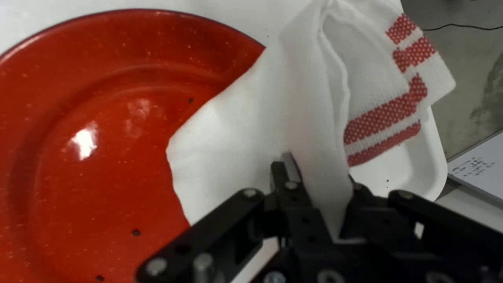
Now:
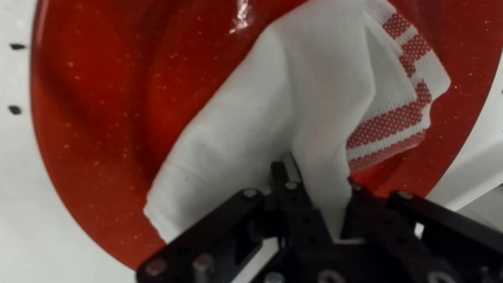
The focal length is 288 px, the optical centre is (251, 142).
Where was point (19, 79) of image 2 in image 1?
out of view
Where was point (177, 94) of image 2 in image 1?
[56, 203]
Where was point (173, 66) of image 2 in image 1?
[48, 184]
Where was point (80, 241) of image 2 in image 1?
out of view
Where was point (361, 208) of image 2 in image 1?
on the gripper
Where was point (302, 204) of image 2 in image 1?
on the gripper
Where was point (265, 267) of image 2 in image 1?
on the gripper
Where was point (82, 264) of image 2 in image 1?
out of view
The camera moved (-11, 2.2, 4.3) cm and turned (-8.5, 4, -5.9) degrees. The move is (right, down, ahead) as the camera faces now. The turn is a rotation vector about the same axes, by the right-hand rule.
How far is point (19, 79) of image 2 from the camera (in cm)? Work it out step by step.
Match in image 1: out of view, so can't triangulate
Estimated depth ~ 12.3 cm
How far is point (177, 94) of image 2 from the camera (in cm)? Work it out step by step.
Match in image 1: (56, 203)
Lens distortion: small
Corrected for the turn = (56, 203) rotated by (8.5, -4, 5.9) degrees = (25, 139)
Shift in x = 25 - 177 = -152 px
Pixels from centre = 25 - 251 = -226 px
Depth = (focal length * move right - pixels from centre * move ahead) / shift = (288 * (-11) - (-226) * 4.3) / (-152) = (-3168 - (-971.8)) / (-152) = -2196.2 / (-152) = 14.4 cm
